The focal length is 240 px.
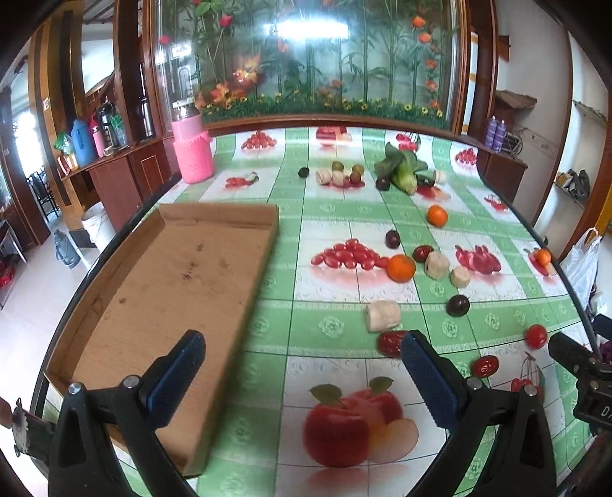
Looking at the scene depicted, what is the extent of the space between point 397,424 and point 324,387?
0.069 meters

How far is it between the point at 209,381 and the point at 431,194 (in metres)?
0.473

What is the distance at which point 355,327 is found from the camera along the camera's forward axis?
20.9 cm

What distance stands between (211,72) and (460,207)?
4.440ft

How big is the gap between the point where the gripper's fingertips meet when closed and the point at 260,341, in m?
0.086

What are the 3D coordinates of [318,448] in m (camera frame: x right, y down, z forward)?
(0.012, 0.135, 0.133)

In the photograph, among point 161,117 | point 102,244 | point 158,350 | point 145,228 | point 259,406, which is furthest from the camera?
point 102,244

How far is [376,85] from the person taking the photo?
3.257ft

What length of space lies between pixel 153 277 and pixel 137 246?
6.9 centimetres

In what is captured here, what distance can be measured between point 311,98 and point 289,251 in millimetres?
1181

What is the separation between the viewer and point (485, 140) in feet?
3.231

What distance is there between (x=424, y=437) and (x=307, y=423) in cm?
9.6

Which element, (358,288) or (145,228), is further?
(145,228)

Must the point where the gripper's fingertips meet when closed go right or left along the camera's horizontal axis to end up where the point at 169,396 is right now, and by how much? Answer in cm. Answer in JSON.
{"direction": "left", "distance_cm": 4.9}

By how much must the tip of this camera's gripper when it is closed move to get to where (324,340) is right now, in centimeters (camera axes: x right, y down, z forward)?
(2.0, 3.4, 7.0)

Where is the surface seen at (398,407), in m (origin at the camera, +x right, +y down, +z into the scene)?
(0.077, 0.115, 0.151)

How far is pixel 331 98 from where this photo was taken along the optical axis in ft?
3.436

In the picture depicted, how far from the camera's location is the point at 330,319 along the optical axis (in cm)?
21.7

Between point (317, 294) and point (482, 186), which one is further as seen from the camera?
point (482, 186)

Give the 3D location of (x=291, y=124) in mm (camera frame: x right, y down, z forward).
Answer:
(-56, -707, 1050)

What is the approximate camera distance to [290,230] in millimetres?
313

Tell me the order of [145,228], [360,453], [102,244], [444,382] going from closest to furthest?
[444,382], [360,453], [145,228], [102,244]

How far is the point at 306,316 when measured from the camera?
22.0cm

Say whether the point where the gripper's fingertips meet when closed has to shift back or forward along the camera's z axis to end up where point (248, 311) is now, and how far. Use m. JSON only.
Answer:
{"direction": "forward", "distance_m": 0.070}

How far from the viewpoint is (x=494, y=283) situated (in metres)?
0.237

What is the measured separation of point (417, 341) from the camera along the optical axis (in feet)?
0.307
